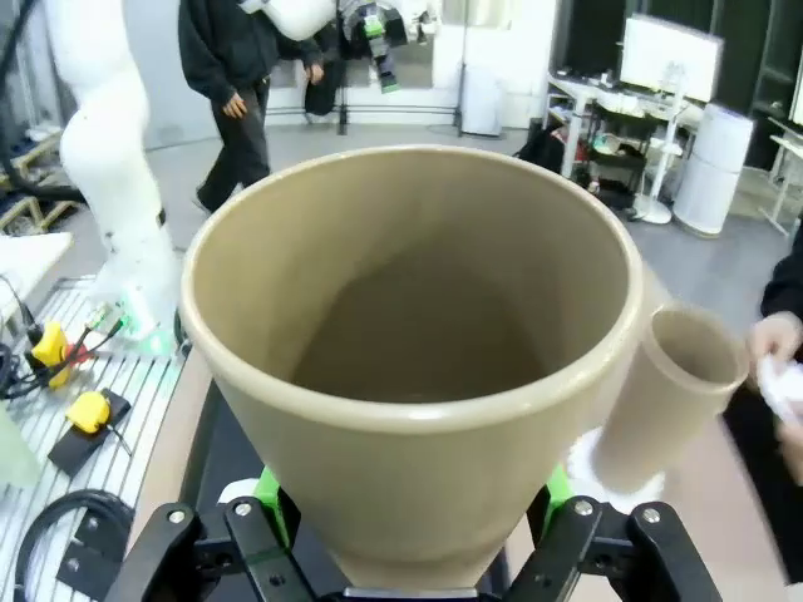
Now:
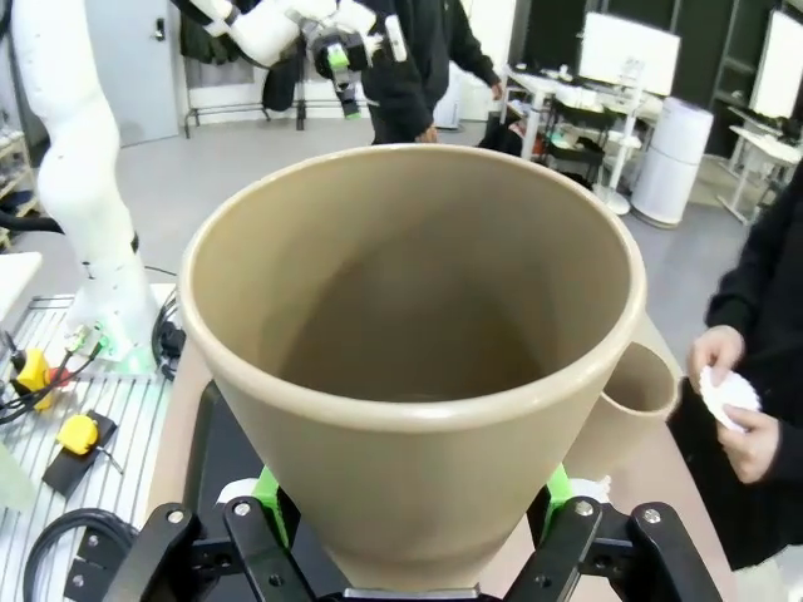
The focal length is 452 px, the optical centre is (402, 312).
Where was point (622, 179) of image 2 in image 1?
[664, 188]
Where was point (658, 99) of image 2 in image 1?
[698, 106]
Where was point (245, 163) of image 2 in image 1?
[284, 165]
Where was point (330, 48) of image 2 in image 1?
[367, 18]
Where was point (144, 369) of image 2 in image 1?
[165, 349]
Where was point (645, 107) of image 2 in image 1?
[686, 114]
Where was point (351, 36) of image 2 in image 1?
[389, 12]
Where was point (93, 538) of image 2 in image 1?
[93, 521]
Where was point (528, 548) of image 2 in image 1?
hidden
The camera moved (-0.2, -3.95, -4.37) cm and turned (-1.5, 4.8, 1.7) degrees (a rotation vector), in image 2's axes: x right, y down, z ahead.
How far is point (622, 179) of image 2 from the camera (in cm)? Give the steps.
Match in image 1: (664, 188)
Lens distortion: too large to triangulate
Depth: about 301.5 cm
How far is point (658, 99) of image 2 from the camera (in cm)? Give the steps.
Match in image 1: (698, 106)
Lens distortion: too large to triangulate
Depth: about 266.5 cm
